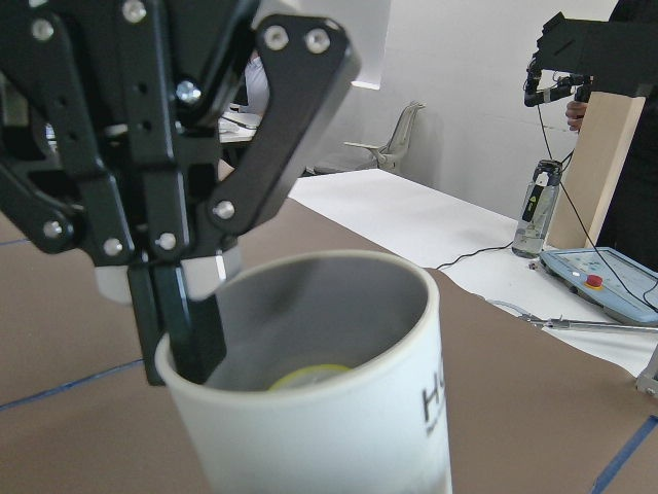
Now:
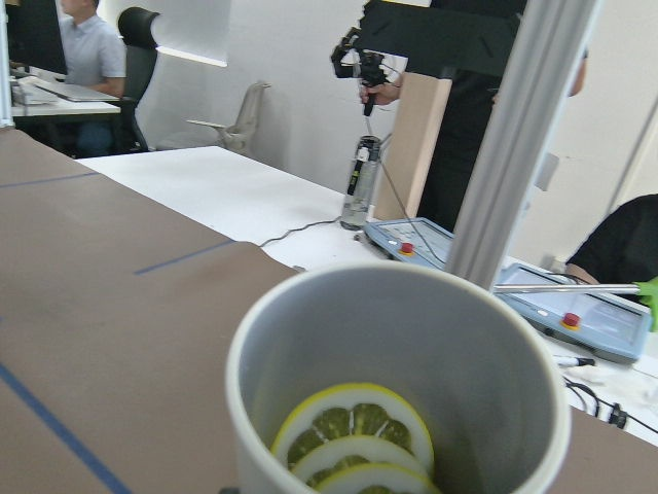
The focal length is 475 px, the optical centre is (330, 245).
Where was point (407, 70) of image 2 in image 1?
[595, 89]
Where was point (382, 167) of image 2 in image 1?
[563, 192]
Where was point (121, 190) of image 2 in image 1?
[311, 215]
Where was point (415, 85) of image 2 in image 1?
[603, 105]
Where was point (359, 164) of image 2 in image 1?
[537, 189]
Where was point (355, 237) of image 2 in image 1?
[530, 265]
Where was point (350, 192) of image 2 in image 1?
[526, 218]
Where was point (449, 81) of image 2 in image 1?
[643, 99]
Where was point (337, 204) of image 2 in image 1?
[507, 229]
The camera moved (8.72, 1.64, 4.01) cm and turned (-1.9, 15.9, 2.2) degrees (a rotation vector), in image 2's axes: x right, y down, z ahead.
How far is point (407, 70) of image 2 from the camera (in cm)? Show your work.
Match in image 1: (595, 89)
Lens distortion: small
Without the rotation = (595, 89) rotated by (1.9, -15.9, -2.2) degrees = (438, 81)
Shift in x = 438 - 407 = 31 px
Pixels from centre = 438 - 330 = 108 px
Depth = (focal length · move right - pixels from centre · move ahead) / shift = (475 · 8.72 - 108 · 4.01) / 31 = (4142 - 433.08) / 31 = 3708.92 / 31 = 119.6 cm
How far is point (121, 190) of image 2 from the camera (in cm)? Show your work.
Match in image 1: (311, 215)
Lens distortion: small
Without the rotation = (311, 215) rotated by (1.9, -15.9, -2.2) degrees = (172, 200)
Shift in x = 172 - 121 = 51 px
Pixels from centre = 172 - 330 = -158 px
Depth = (focal length · move right - pixels from centre · move ahead) / shift = (475 · 8.72 - (-158) · 4.01) / 51 = (4142 - (-633.58)) / 51 = 4775.58 / 51 = 93.6 cm
